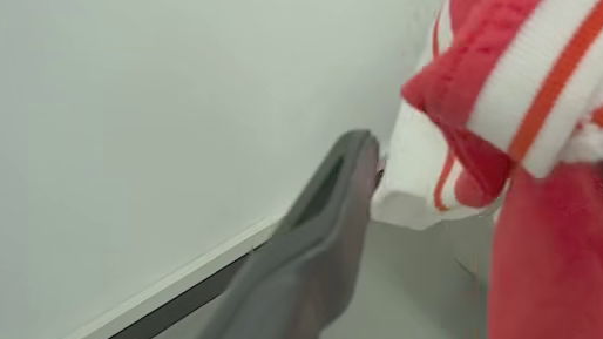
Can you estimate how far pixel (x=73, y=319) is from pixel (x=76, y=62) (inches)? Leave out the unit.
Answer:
12.0
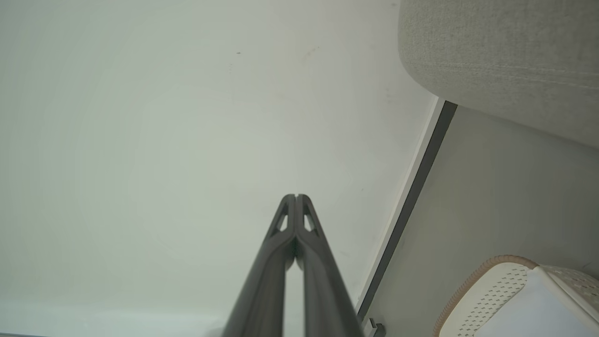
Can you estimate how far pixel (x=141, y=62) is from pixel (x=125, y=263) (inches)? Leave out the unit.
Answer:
26.9
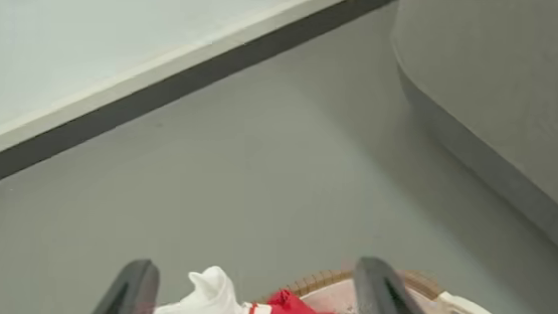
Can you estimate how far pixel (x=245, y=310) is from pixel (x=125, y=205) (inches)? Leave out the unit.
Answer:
12.3
